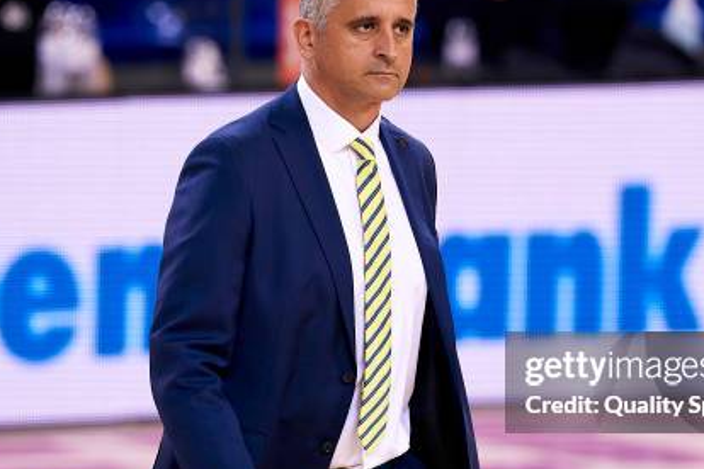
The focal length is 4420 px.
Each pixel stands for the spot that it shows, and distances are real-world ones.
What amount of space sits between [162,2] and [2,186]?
1014cm

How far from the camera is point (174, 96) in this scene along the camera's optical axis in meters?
16.7

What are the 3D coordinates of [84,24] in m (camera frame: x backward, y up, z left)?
(-22.67, 1.08, 1.37)

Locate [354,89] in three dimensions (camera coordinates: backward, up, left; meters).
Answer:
(-7.20, 0.24, 0.00)

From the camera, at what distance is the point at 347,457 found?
7.33 metres

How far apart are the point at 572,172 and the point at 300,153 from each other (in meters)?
9.50

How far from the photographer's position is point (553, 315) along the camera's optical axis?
630 inches

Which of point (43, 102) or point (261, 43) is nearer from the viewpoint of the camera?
point (43, 102)

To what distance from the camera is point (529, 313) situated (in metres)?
16.0

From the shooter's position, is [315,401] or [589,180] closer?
[315,401]

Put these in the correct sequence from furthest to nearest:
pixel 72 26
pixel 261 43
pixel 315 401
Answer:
pixel 261 43 → pixel 72 26 → pixel 315 401

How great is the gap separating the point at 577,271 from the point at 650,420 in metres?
0.70

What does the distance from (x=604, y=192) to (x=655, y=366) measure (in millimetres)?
1505

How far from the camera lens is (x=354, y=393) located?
285 inches

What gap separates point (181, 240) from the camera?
22.6 feet

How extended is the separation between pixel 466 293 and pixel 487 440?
1.13 meters

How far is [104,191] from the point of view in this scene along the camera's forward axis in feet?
53.7

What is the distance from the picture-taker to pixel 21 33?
740 inches

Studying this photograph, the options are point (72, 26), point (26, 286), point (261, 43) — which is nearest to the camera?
point (26, 286)

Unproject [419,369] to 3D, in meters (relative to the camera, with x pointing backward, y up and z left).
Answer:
(-7.50, -0.23, -0.11)

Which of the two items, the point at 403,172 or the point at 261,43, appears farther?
the point at 261,43

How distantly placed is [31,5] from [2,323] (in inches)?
148

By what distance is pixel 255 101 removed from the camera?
16.8 meters
